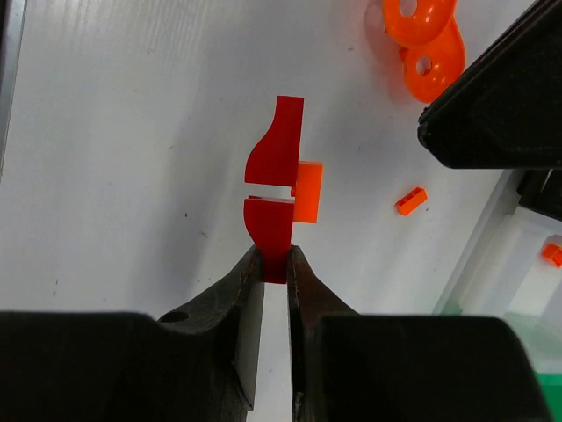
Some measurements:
Operator: Quick one: depth of the small orange brick near (x=410, y=200)? Answer in inches. Say it as you would aloud.
Robot: Ten inches.
Operator: In this picture, how far from the camera is the point at (x=484, y=213)? Answer in inches. Say it as you would aloud.
Robot: Twelve inches.
Operator: In this photo, does the point at (x=235, y=80) lie less than 20 inches from the point the shot was taken from? (Y/N)
Robot: Y.
Operator: how much further is the point at (x=134, y=235) than the point at (x=535, y=160) from the cam
Answer in inches. Say it as you would aloud.
Robot: Five inches.
